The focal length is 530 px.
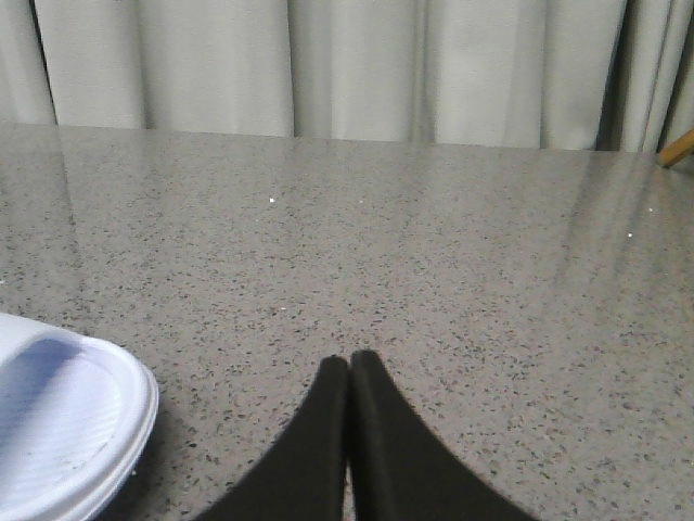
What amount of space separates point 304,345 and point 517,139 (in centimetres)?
45.8

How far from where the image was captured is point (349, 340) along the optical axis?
0.265 m

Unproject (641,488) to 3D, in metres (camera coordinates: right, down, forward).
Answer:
(0.105, 0.086, 0.193)

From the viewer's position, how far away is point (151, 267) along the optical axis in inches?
12.64

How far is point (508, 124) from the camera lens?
614mm

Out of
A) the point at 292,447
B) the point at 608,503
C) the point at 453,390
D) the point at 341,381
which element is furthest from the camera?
the point at 453,390

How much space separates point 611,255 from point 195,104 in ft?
1.522

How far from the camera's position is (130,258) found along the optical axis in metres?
0.330

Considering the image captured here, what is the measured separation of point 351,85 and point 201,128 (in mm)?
183

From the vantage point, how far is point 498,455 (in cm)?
20.4

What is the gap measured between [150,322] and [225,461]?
102 mm

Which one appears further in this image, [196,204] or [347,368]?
[196,204]

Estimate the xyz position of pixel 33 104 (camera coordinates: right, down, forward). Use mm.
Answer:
(-360, -163, 606)

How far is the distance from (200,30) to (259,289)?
0.390m

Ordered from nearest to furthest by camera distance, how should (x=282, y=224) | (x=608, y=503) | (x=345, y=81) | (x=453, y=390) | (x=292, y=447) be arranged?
(x=292, y=447) < (x=608, y=503) < (x=453, y=390) < (x=282, y=224) < (x=345, y=81)

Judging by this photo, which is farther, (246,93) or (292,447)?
(246,93)

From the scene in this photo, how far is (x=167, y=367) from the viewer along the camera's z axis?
0.240 meters

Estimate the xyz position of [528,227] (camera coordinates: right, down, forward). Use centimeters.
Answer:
(13.6, -1.7, 41.0)

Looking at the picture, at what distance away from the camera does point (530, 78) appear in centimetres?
59.1

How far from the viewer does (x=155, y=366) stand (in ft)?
0.789

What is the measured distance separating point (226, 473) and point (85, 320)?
127 mm

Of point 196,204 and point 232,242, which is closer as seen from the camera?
point 232,242

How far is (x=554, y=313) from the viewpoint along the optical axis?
0.981 ft
